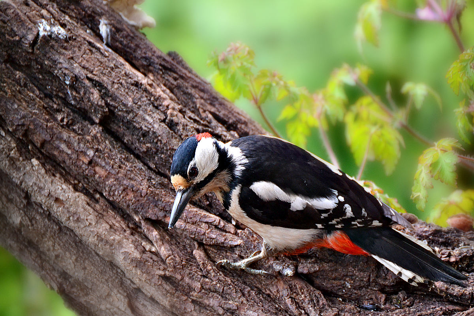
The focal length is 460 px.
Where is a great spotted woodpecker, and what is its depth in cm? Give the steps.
Position in the image: (298, 204)
Edge pixels: (175, 154), (464, 277)
Apparent size = sqrt((464 - 175)^2 + (277 - 154)^2) = 314 px
Actual size: about 20.5 cm
Depth = focal length * actual size / apparent size = 460 * 20.5 / 314 = 30.0 cm
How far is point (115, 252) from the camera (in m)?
0.298
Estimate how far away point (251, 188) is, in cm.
30.0
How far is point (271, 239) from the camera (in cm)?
30.8
